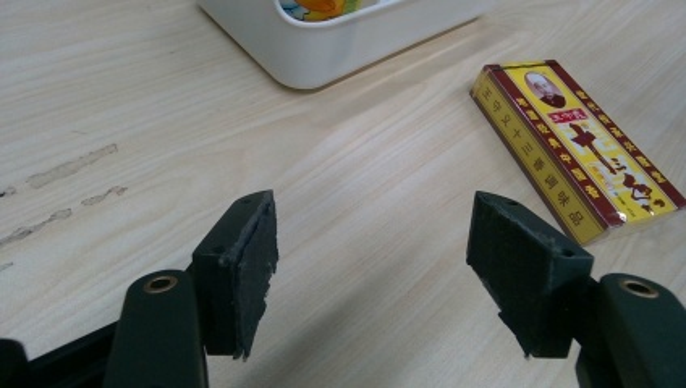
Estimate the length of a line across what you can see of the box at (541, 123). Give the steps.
Actual size ~ 12.0 cm
Opposite edges: (488, 65), (634, 225)
Size in the image = sqrt((634 - 488)**2 + (225 - 65)**2) = 217 px
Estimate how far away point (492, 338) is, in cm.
15.0
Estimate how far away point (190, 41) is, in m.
0.227
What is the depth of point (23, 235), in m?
0.145
